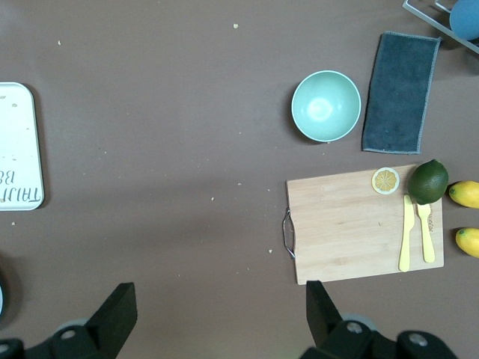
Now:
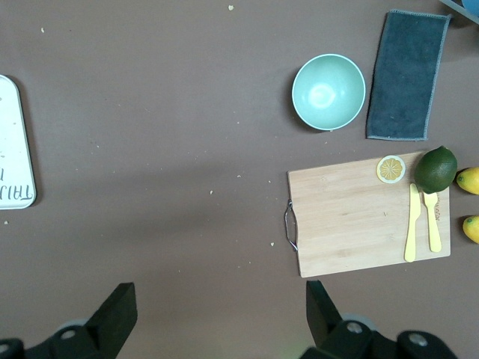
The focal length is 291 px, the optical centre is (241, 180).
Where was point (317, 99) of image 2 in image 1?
[315, 113]
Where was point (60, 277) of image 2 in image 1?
[63, 279]
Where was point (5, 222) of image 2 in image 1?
[12, 223]
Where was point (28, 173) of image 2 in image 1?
[37, 177]
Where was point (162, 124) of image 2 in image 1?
[168, 133]
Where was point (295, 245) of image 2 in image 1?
[292, 253]
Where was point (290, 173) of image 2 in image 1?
[289, 182]
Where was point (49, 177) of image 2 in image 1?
[57, 181]
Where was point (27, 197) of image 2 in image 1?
[35, 199]
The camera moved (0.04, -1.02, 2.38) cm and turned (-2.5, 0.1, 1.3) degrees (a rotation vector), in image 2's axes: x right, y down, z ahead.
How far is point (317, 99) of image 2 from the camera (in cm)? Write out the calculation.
Match in image 1: (315, 113)
Lens distortion: small
Corrected for the turn = (315, 113) rotated by (2.5, -0.1, -1.3) degrees = (314, 98)
Shift in x = 314 - 317 = -3 px, too small to triangulate
Depth ≈ 55.7 cm
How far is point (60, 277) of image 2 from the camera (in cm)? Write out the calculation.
Match in image 1: (63, 279)
Lens distortion: small
Corrected for the turn = (63, 279) rotated by (2.5, -0.1, -1.3) degrees = (67, 269)
Shift in y = 269 - 277 = -8 px, too small to triangulate
Depth ≈ 63.4 cm
